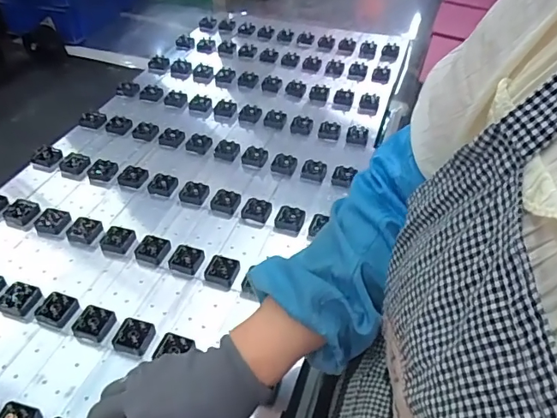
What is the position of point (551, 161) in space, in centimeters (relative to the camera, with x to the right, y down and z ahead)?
(12.3, -2.1, 21.5)

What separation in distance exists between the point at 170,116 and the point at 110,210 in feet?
0.83

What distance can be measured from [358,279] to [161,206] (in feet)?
1.33

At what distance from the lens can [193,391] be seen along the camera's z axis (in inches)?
13.67

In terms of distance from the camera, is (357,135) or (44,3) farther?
(44,3)

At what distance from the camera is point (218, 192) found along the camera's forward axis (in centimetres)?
69.7

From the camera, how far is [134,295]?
571 millimetres

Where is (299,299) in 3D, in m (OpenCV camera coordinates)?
(0.016, 0.069, 0.364)

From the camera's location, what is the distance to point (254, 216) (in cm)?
67.0

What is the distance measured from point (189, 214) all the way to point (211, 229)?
0.04 m

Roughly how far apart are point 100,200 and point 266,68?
0.49 meters

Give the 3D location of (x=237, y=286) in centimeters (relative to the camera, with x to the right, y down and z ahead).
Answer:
(-4.9, 9.4, 57.9)

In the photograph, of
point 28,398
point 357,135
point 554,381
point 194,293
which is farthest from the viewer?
point 357,135

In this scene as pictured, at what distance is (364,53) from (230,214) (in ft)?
2.06

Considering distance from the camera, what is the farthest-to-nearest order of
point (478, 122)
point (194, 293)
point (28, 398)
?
point (194, 293)
point (28, 398)
point (478, 122)

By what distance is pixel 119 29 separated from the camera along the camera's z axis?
125.9cm

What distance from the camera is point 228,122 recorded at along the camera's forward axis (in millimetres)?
868

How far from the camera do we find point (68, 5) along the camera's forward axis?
3.714 feet

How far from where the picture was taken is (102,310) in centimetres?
53.4

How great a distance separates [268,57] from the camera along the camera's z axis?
1071 millimetres

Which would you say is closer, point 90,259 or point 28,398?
point 28,398

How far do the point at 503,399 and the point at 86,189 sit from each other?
2.146 feet

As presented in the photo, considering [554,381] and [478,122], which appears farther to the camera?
[478,122]
